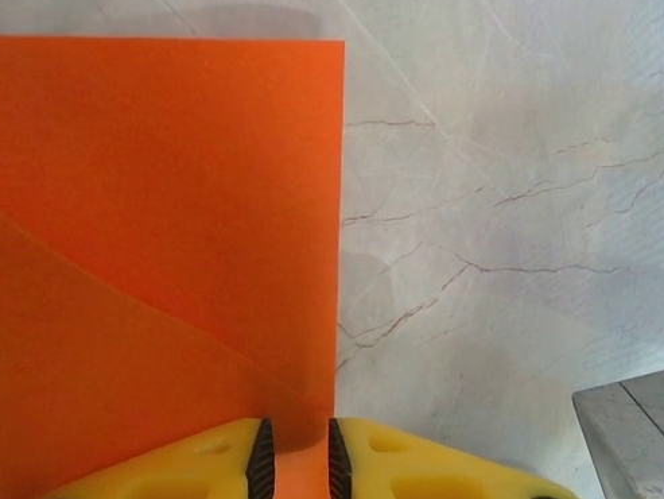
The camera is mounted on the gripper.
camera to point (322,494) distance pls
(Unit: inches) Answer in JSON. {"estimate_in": 4.2}
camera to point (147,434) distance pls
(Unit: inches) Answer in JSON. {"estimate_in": 3.0}
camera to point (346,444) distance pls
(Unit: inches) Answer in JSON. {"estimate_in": 3.1}
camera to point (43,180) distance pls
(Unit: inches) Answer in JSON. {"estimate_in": 2.4}
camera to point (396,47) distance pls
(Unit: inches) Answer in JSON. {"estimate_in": 3.6}
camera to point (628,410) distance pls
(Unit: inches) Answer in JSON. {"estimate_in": 4.0}
